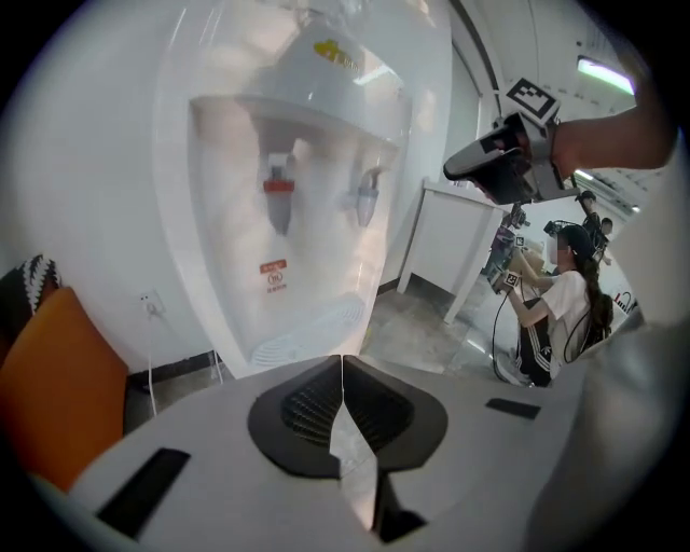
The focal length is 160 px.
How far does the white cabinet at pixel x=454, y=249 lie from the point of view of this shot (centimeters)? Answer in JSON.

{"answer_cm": 85.6}

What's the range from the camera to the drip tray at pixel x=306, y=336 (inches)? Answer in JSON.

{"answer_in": 9.7}

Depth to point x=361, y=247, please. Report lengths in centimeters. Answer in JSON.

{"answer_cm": 26.9}

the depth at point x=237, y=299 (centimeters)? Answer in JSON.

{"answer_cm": 16.5}

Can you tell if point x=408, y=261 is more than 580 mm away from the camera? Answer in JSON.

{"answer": true}

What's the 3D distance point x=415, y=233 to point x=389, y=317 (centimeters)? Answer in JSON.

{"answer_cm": 58.7}

